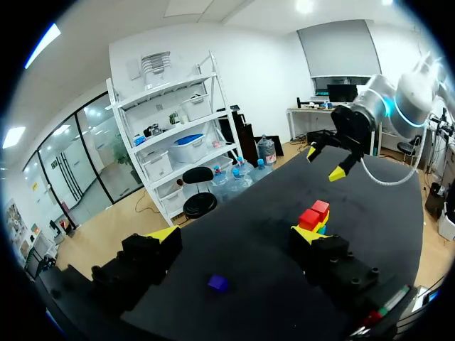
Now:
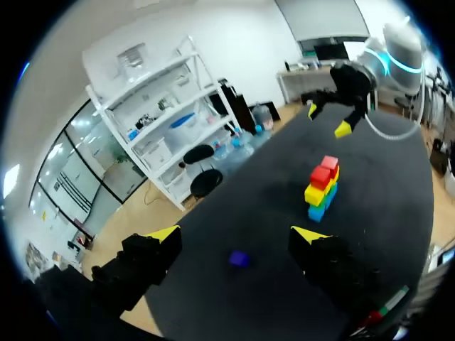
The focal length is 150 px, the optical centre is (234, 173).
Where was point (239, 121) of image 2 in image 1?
[243, 151]
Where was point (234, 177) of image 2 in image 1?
[228, 205]
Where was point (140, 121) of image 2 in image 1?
[149, 129]
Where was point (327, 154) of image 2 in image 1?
[319, 198]
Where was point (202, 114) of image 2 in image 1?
[209, 136]
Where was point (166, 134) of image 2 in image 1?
[170, 148]
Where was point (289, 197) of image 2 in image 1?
[277, 234]
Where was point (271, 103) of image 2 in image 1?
[277, 137]
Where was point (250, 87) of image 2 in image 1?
[260, 118]
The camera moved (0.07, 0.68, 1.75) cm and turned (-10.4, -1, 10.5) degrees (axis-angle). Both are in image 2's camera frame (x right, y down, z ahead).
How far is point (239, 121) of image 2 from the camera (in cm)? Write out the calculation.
In image 1: (243, 151)
Lens distortion: small
With the camera's turn undone = (243, 151) rotated by (10.4, 1, -10.5) degrees = (239, 121)
Parallax in x = 239 − 239 = 0 px, too small to triangulate
Depth by eye ≈ 186.5 cm
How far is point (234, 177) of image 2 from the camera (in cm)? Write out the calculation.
In image 1: (228, 205)
Lens distortion: small
With the camera's turn undone = (228, 205) rotated by (10.4, 1, -10.5) degrees = (234, 178)
Parallax in y = 178 − 177 = 1 px, too small to triangulate
Depth by eye ≈ 52.1 cm
